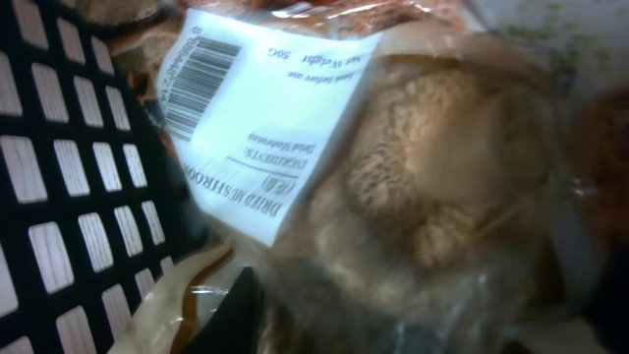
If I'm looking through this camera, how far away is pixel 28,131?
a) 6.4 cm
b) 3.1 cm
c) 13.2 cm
c
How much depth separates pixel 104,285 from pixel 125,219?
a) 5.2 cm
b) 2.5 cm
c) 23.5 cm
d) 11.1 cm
b
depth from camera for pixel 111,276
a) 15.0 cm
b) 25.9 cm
a
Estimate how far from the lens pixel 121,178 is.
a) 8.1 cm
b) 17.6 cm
b
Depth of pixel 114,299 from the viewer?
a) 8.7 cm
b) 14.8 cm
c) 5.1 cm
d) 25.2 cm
b
